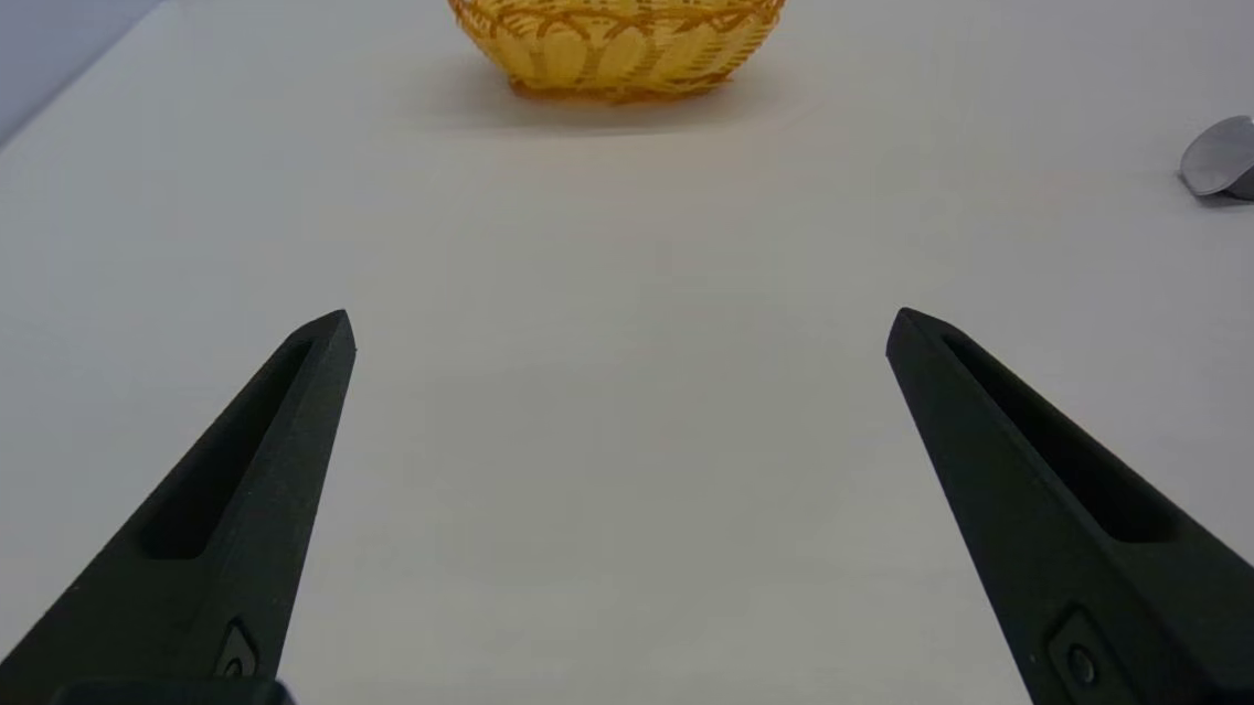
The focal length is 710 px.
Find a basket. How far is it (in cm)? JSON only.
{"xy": [597, 28], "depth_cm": 34.9}
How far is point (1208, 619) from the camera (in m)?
0.066
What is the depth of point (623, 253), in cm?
30.1
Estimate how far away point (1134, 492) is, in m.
0.080
